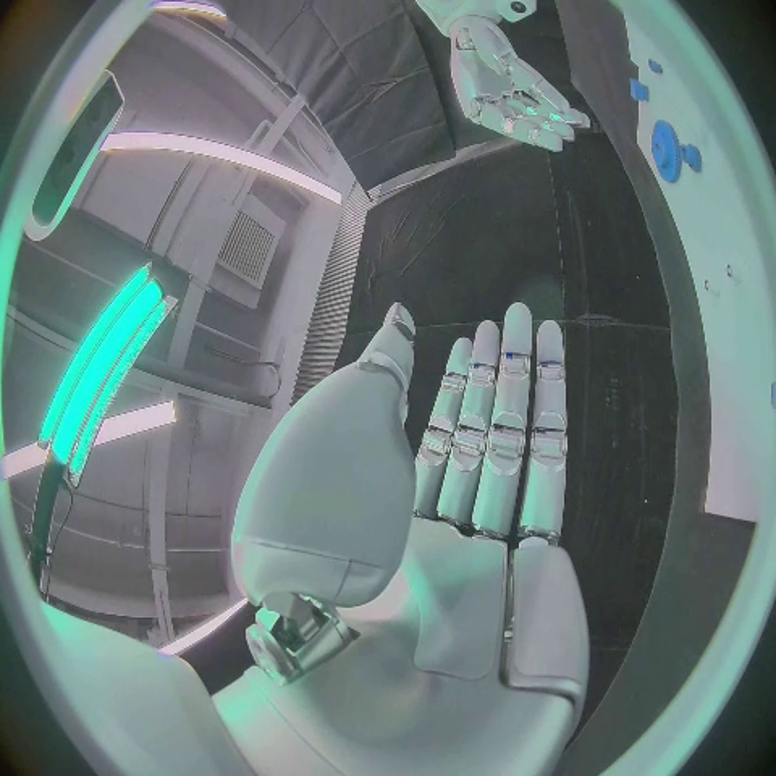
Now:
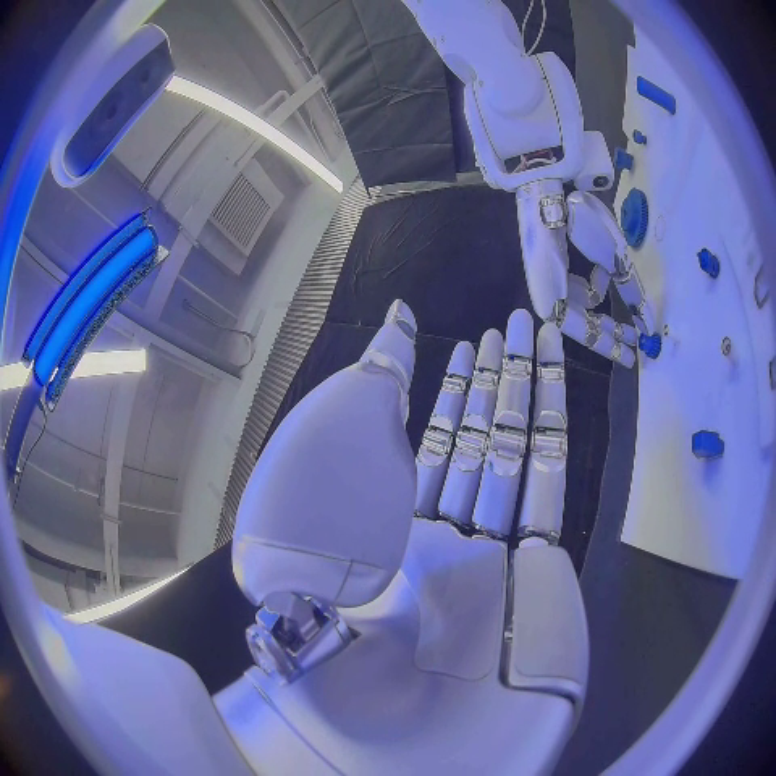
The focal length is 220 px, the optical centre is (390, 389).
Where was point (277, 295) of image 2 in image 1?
[295, 319]
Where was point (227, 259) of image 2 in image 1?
[241, 296]
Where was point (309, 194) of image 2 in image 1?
[310, 214]
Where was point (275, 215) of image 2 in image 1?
[281, 243]
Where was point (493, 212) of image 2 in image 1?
[502, 180]
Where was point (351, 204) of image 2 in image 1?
[353, 211]
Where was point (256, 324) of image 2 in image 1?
[279, 352]
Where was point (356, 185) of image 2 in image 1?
[355, 191]
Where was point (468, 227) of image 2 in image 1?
[477, 202]
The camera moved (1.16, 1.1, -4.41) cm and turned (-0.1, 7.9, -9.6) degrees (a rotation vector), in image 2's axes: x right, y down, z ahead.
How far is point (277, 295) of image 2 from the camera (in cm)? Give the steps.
Match in image 1: (295, 319)
Lens distortion: too large to triangulate
Estimated depth ≈ 165.3 cm
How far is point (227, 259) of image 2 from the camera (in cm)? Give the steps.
Match in image 1: (241, 296)
Lens distortion: too large to triangulate
Estimated depth ≈ 158.3 cm
